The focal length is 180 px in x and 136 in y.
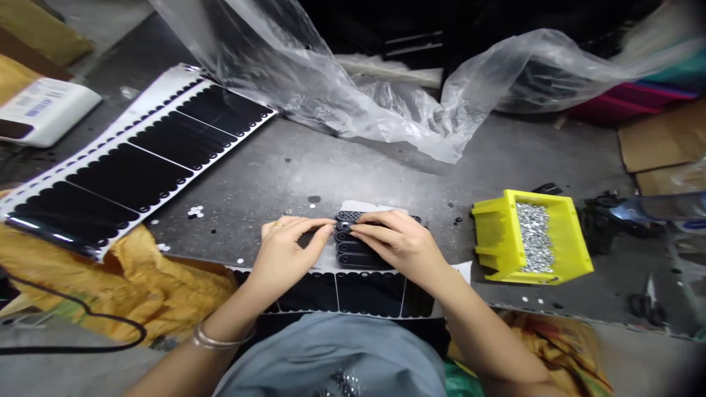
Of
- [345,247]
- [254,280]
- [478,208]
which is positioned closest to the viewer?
[254,280]

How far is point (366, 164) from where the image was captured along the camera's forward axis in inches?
13.24

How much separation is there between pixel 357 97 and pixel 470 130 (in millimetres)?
258

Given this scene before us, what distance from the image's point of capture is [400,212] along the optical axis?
0.227 m

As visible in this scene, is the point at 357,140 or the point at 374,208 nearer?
the point at 374,208

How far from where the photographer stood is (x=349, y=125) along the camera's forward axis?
0.333 metres

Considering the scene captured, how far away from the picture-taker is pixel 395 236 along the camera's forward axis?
0.195m

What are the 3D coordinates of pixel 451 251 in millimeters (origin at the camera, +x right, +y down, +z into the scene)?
(185, 120, 308)

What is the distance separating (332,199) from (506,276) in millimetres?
306

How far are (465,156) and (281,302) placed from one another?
530mm

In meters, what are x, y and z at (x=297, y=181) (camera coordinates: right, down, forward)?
(-0.086, -0.042, 0.309)

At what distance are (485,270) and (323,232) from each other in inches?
11.94

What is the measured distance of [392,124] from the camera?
0.991 ft

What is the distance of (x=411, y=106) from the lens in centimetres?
33.5

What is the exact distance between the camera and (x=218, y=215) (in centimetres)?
27.7

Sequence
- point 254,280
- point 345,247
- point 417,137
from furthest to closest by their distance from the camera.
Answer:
point 417,137
point 345,247
point 254,280

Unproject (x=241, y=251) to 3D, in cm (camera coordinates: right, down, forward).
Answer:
(-16.0, 10.4, 26.6)

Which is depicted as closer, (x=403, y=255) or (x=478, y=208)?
(x=403, y=255)

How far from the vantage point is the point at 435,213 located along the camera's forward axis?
0.326 m

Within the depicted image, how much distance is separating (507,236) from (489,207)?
6.8 cm

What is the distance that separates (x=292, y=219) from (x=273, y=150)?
0.181 metres

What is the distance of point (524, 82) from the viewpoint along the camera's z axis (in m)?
0.360
